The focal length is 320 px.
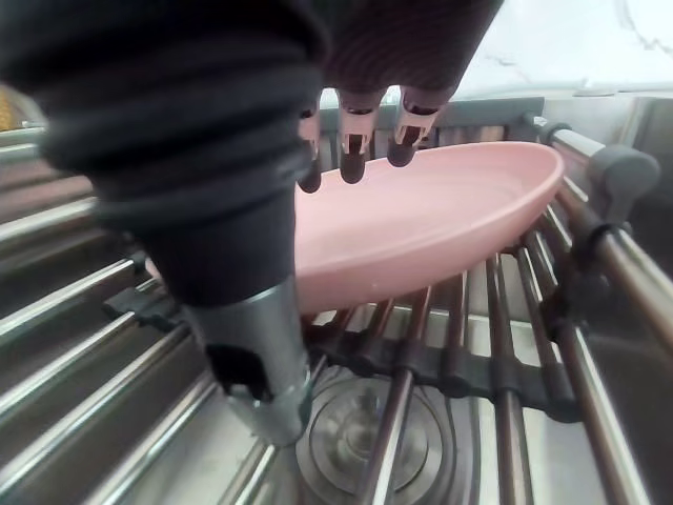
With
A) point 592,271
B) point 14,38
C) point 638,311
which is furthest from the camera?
point 592,271

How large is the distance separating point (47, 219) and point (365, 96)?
0.505 ft

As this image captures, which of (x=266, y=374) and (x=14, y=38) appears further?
(x=266, y=374)

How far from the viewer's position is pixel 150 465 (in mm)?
69

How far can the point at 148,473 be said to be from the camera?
0.119 m

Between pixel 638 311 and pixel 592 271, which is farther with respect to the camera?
pixel 592 271

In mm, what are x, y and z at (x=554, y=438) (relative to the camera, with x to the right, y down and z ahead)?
(57, 44, 81)

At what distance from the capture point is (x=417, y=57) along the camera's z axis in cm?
6.9

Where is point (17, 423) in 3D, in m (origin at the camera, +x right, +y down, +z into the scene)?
(-0.088, 0.045, 0.088)

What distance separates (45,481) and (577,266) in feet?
0.553

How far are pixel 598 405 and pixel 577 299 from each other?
36 mm

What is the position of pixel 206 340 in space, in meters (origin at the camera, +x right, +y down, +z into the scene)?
(-0.023, 0.014, 0.060)

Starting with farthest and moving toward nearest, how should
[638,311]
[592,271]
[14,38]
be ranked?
[592,271] → [638,311] → [14,38]

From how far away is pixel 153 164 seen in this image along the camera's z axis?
45 millimetres

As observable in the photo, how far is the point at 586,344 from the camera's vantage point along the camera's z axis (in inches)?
3.07

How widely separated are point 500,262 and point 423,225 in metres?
0.089

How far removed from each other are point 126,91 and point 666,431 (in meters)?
0.117

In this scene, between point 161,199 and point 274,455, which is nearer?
point 161,199

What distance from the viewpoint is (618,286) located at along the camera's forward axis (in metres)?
0.069

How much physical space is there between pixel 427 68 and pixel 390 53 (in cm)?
1.1

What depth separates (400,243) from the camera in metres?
0.082

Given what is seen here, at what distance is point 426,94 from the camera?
0.287 ft

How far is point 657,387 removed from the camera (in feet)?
0.283
